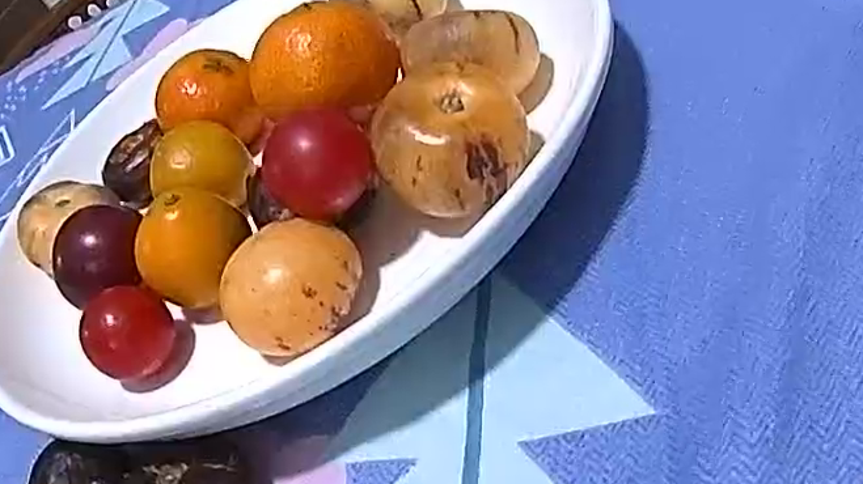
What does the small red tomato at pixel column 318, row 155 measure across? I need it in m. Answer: 0.031 metres
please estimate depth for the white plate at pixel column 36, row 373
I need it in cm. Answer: 26.0 centimetres
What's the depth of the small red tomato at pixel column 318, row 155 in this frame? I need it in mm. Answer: 210 millimetres
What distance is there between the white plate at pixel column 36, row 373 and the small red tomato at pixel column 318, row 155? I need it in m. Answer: 0.129 metres
